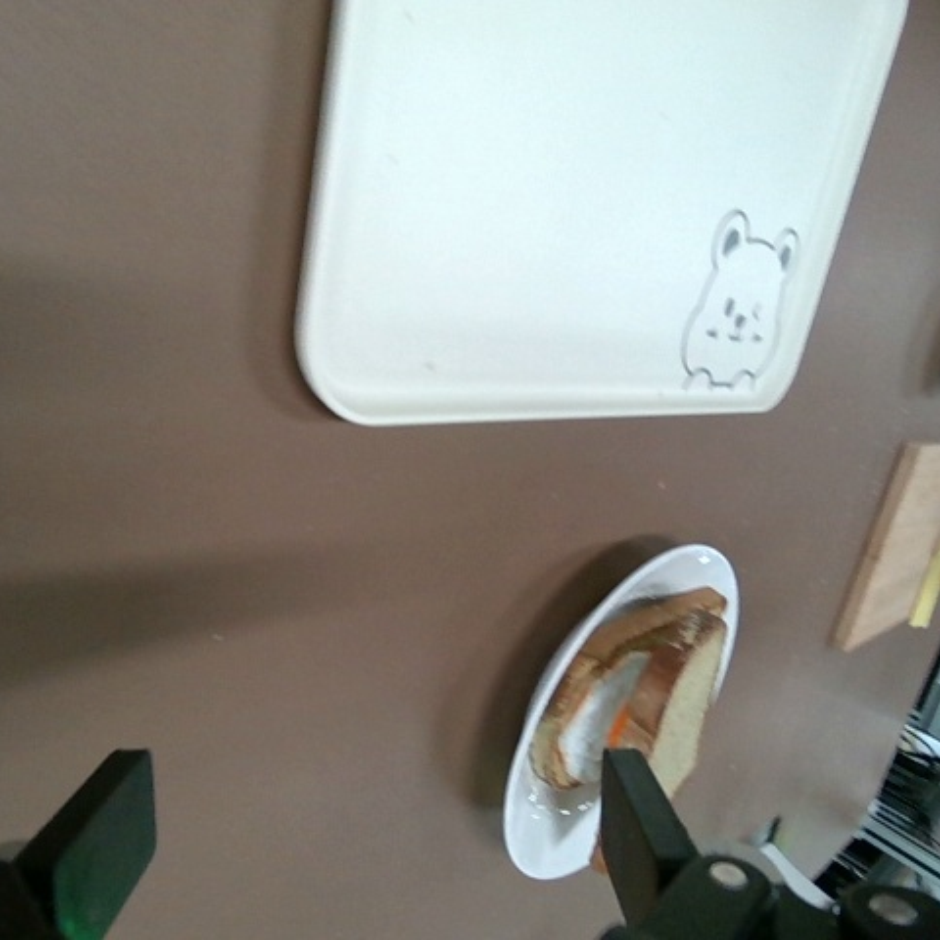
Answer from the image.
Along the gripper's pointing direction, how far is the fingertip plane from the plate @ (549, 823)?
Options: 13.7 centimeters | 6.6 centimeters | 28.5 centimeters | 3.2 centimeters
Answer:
28.5 centimeters
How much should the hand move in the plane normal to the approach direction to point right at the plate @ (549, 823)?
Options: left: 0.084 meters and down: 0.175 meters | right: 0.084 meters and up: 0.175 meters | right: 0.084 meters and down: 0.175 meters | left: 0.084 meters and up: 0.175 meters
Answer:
right: 0.084 meters and down: 0.175 meters
